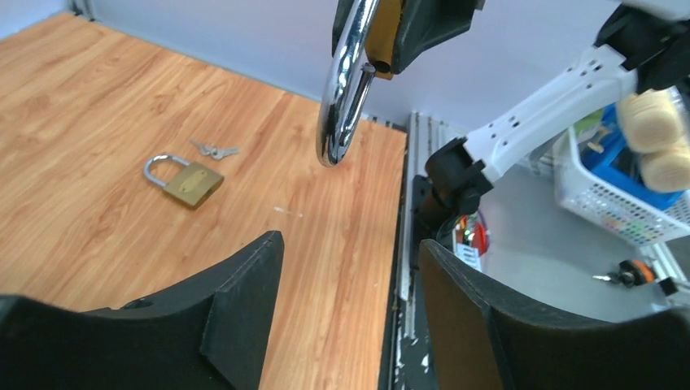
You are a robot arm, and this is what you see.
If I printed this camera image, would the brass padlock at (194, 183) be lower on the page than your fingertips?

no

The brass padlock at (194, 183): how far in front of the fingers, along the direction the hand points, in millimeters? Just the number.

237

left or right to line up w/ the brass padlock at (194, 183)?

left

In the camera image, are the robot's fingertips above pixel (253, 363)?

yes

